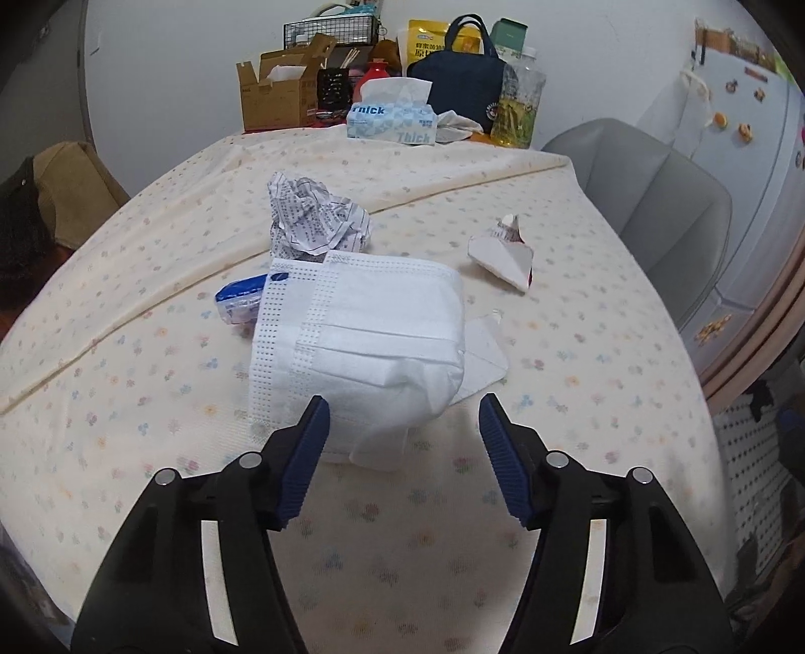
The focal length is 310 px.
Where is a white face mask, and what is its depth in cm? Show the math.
Pixel: (365, 332)
Edges: (252, 348), (463, 371)
Apparent size = √((463 − 252)² + (371 − 348)²) = 212 px
Actual size ≈ 8.5 cm
Depth = focal length × actual size ÷ apparent size = 310 × 8.5 ÷ 212 = 12.4 cm
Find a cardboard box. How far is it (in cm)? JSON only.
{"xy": [272, 105], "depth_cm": 46.4}
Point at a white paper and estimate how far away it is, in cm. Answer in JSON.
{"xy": [311, 221], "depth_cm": 18.2}
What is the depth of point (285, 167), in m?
0.33
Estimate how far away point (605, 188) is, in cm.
52.5
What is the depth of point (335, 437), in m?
0.12
